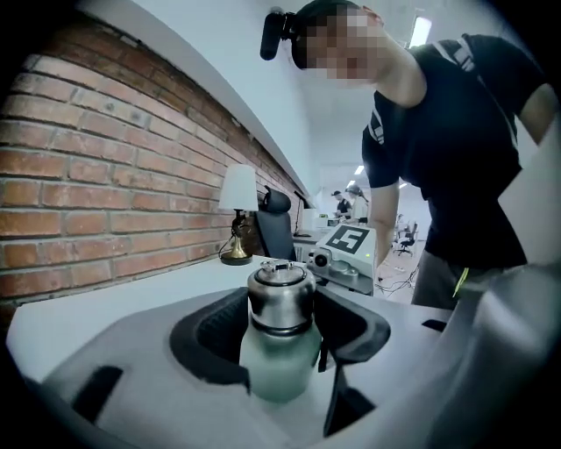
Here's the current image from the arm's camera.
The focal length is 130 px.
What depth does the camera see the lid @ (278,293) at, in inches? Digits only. 3.6
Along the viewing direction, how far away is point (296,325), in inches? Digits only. 3.7
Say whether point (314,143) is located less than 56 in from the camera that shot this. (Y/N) N
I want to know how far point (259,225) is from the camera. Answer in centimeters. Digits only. 72.7
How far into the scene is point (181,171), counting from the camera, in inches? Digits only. 14.8
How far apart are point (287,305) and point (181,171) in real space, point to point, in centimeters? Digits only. 51.5
